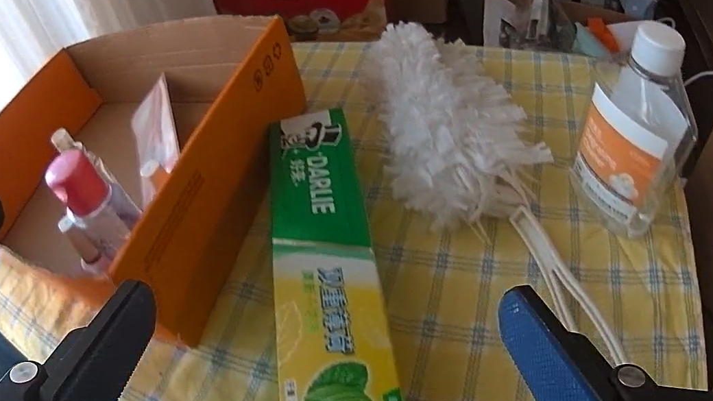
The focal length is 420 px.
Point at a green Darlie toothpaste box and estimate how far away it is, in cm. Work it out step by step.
Location: (332, 290)
Edges: (274, 292), (379, 281)
Apparent size = √((379 - 274)² + (292 - 281)²) = 106 px
Physical size ≈ 5.4 cm
Depth = focal length × physical size / apparent size = 420 × 5.4 / 106 = 21.4 cm
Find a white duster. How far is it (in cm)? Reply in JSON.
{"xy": [441, 131], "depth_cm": 25.1}
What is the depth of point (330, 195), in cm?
24.8
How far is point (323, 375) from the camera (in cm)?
17.3
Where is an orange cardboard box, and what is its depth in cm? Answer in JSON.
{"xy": [208, 153], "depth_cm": 24.4}
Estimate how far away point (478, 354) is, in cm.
20.4
